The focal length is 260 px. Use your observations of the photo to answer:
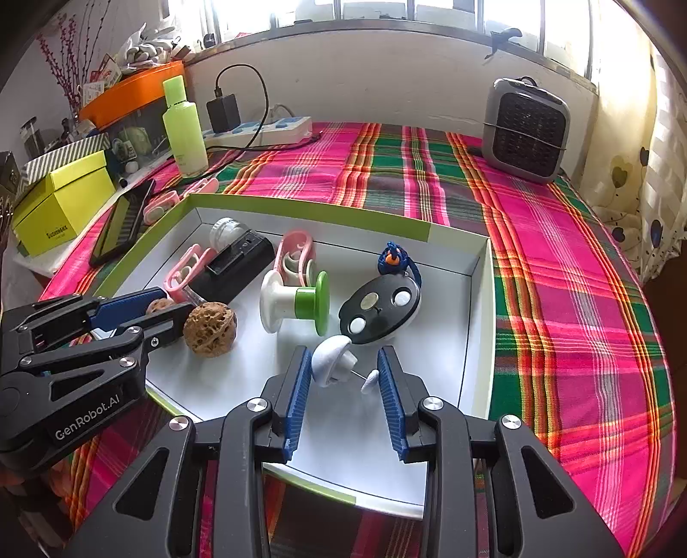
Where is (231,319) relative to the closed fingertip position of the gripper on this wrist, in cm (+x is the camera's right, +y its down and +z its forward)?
(-6.0, -1.9, 0.3)

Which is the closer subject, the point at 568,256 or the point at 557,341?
the point at 557,341

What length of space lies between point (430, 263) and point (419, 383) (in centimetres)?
9.9

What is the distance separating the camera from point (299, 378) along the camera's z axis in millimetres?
94

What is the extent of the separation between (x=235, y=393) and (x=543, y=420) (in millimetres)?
170

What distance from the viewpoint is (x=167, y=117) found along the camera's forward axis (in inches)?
9.39

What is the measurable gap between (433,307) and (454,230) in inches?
1.87

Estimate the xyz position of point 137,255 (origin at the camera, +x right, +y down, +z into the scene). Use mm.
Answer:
(-160, -26, 161)

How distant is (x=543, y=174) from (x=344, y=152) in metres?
0.27

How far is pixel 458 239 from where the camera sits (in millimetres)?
147

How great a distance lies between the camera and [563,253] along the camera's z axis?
180 mm

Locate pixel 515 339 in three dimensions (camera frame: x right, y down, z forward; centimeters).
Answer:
(10.6, 3.1, 13.3)

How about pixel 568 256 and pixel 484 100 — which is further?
pixel 484 100

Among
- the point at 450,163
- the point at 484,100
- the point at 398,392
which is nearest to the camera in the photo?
the point at 398,392

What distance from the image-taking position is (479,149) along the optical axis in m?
0.33

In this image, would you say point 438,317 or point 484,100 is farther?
point 484,100

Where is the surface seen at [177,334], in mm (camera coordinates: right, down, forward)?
(-91, 26, 125)

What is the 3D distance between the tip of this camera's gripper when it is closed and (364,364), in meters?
0.01

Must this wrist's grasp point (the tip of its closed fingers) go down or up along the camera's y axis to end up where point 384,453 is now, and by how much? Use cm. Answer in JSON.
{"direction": "down", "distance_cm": 3.9}

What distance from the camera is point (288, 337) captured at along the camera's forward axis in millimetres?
145

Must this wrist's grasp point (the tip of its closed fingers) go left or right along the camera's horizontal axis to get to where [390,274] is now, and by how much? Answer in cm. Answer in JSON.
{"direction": "right", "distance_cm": 2.6}

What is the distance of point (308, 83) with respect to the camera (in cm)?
42.5

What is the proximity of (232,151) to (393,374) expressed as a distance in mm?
409

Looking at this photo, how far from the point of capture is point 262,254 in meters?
0.17

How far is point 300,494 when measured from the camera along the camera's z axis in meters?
0.09

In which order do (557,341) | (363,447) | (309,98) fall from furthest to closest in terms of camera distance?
(309,98) → (557,341) → (363,447)

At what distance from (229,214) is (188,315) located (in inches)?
4.14
